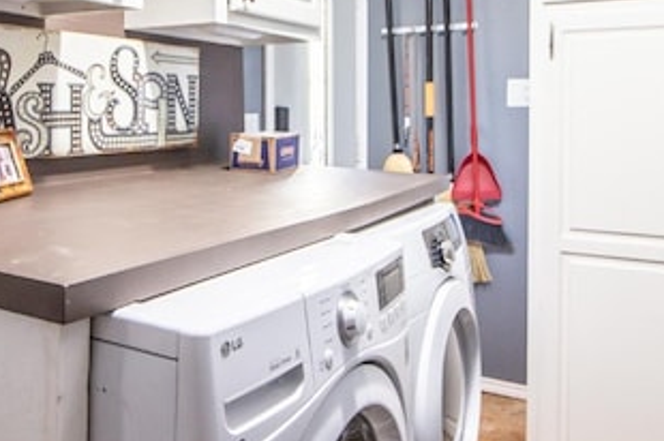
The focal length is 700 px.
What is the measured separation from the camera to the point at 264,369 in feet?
2.73

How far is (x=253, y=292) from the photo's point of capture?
90 cm

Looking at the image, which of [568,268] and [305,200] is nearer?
[305,200]

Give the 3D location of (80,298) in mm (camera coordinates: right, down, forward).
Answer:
(-271, 83, 737)

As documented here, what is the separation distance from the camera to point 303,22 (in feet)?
6.63

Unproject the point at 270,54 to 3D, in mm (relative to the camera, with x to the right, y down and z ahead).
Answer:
(-243, -654, 2681)

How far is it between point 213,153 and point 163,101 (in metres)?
0.31

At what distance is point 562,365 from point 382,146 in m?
1.31

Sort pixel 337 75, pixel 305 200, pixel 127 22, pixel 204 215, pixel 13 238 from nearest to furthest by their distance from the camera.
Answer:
pixel 13 238 < pixel 204 215 < pixel 305 200 < pixel 127 22 < pixel 337 75

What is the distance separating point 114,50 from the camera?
5.63 feet

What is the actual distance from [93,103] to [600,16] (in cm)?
157

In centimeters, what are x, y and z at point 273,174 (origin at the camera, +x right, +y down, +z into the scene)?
(-17, -14, 200)

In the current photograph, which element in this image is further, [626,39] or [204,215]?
[626,39]

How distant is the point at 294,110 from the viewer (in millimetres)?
3153

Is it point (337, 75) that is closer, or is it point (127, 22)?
point (127, 22)

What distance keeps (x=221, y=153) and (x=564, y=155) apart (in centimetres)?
111

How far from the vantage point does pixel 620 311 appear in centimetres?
232

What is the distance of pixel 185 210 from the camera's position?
1.27 m

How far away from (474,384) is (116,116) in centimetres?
111

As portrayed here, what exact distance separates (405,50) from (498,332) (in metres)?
1.31

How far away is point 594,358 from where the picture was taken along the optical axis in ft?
7.78

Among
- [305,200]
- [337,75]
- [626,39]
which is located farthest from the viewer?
[337,75]

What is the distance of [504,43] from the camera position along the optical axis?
301 centimetres
